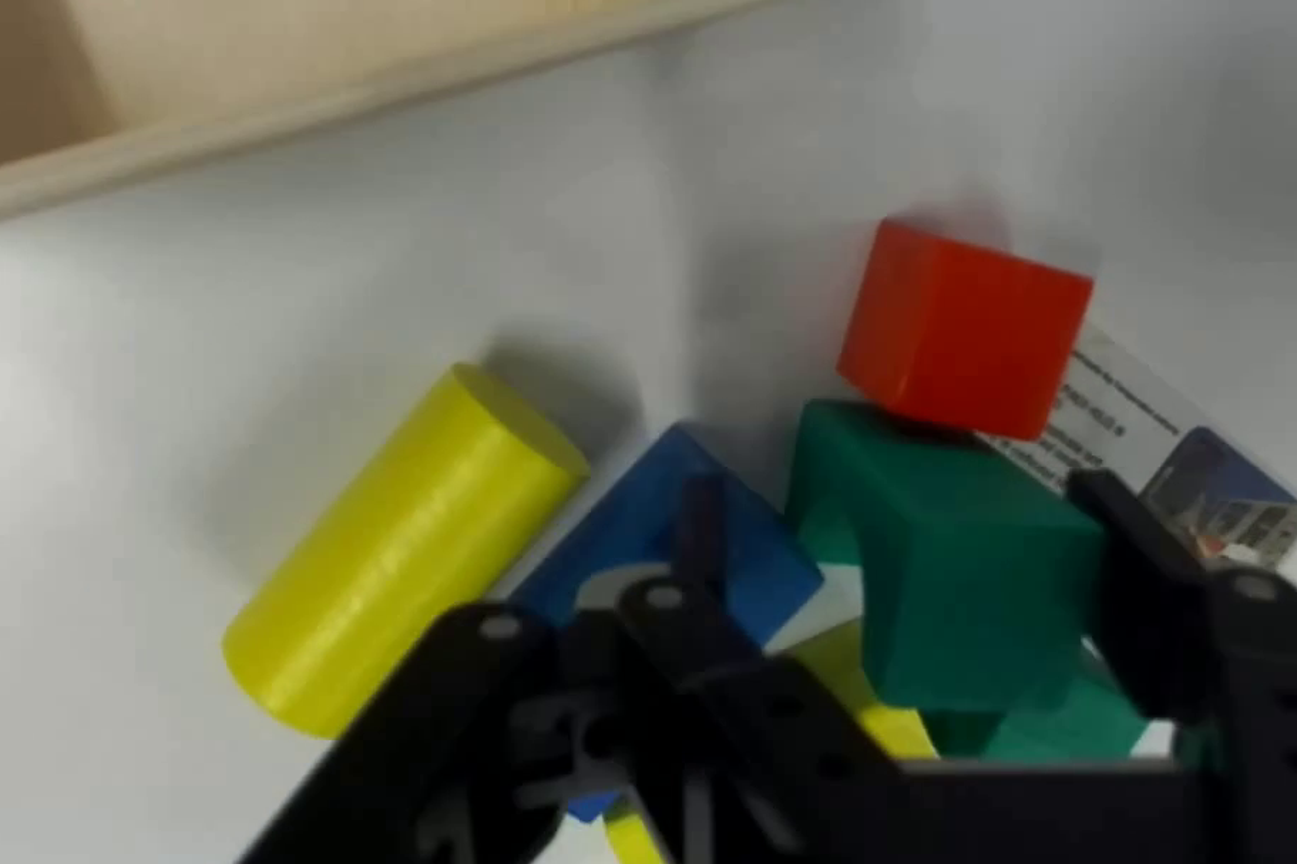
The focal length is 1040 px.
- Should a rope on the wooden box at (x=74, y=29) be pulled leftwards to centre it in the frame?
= no
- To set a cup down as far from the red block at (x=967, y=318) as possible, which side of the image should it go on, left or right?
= left
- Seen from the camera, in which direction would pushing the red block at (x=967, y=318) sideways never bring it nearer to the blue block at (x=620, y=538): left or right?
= right
